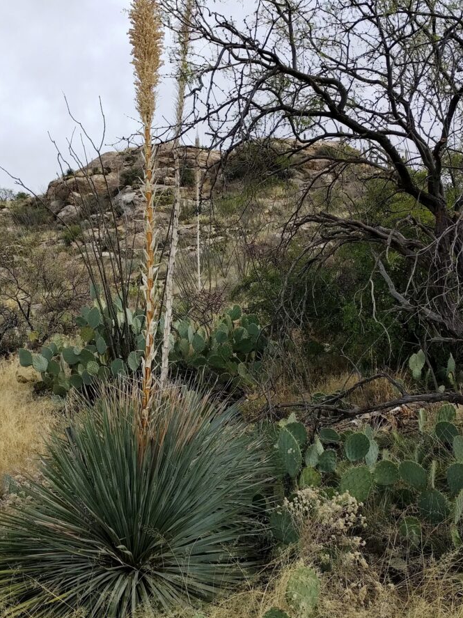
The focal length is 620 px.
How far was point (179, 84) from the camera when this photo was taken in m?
3.96

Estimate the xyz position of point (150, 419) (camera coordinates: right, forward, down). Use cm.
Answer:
(-41, 308, 56)

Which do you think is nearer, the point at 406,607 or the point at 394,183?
the point at 406,607

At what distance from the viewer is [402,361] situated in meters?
6.97

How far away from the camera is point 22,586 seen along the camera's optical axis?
111 inches

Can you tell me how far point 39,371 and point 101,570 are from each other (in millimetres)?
4503

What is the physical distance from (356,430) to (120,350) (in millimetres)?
3312

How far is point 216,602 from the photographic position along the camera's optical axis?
9.61 feet

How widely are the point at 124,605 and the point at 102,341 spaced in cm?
434

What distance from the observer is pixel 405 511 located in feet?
12.3

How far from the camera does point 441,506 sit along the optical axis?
3508 mm

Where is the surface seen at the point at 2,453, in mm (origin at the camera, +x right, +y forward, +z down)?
(-2054, 5421, 1292)

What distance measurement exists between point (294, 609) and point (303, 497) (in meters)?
0.81

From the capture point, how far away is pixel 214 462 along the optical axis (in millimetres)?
3402

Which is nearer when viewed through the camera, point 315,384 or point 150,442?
point 150,442

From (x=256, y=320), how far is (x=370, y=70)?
3565mm

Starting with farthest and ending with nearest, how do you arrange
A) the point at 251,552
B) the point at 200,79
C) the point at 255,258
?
the point at 255,258, the point at 200,79, the point at 251,552

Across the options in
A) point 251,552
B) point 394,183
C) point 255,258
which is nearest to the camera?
point 251,552

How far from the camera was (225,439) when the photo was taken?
370 centimetres

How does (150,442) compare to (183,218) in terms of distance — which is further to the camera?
(183,218)

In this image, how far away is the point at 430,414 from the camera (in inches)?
211

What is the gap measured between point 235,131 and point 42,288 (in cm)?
896

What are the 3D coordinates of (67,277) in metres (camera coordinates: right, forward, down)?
(-3.79, 14.07, -0.72)
